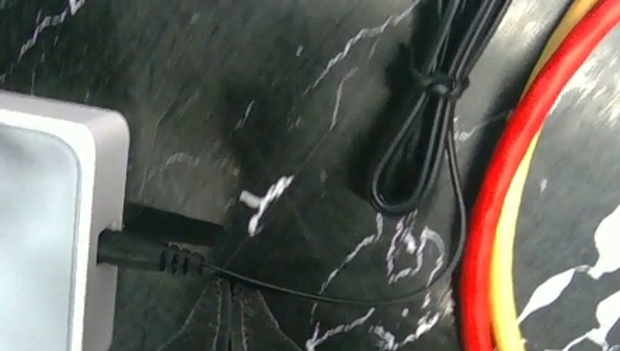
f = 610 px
**Question:** whether the spot at (x=397, y=239) is farther from the viewer than the spot at (x=77, y=183)
**Answer:** Yes

**Question:** Report the depth value at the spot at (x=206, y=259). In mm, please.
**Answer:** 148 millimetres

**Question:** depth from camera for the spot at (x=414, y=194)
In mm, please.
**Answer:** 139 millimetres

**Question:** Tell me the distance from the viewpoint to the spot at (x=275, y=69). In mm, please.
**Answer:** 137 millimetres

**Question:** From where this photo was taken, how far away is the spot at (x=429, y=253) in mm?
**Answer:** 145 millimetres

**Question:** Is the spot at (x=344, y=228) nearer than 100 millimetres to the camera or not?
**Answer:** No

